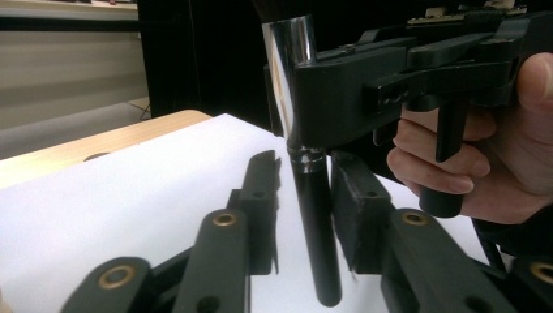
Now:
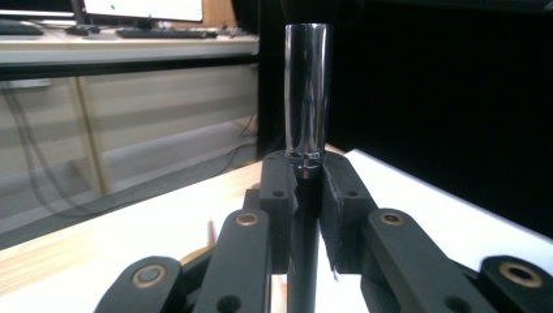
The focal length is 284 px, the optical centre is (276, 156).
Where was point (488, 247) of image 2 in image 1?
hidden
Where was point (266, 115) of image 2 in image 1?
[160, 92]
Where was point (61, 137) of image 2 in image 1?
out of view
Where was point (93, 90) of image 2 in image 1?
out of view
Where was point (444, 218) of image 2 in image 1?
hidden
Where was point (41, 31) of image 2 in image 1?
out of view
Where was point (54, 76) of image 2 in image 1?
out of view
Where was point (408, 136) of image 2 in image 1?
hidden
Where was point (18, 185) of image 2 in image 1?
out of view
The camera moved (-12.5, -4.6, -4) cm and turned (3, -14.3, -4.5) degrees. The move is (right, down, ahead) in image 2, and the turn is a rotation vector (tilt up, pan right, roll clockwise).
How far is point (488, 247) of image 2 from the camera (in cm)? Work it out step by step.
Same point in image 1: hidden, so can't triangulate
Depth ≈ 39.9 cm
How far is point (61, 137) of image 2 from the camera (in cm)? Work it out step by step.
Same point in image 1: out of view, so can't triangulate
Depth ≈ 117.9 cm
